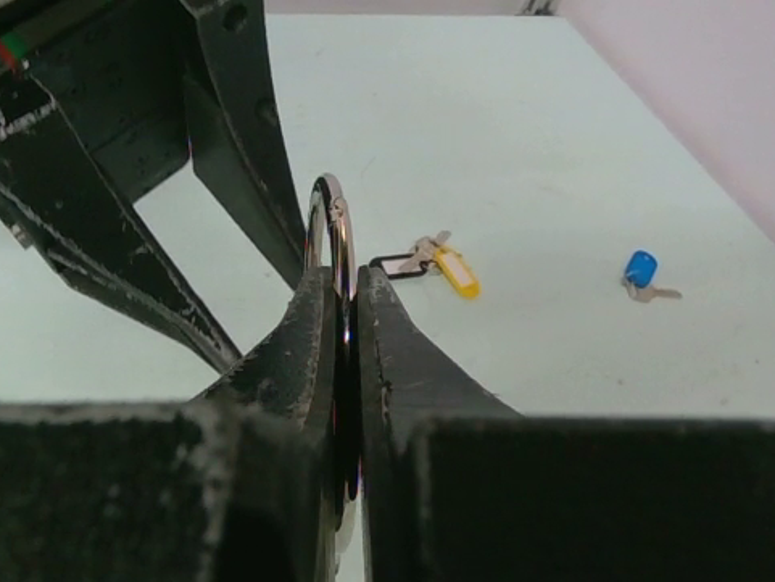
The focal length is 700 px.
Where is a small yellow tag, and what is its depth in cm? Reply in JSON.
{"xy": [453, 265], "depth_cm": 54.7}
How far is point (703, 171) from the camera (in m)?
0.737
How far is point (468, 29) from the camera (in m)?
0.824
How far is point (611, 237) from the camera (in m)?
0.627
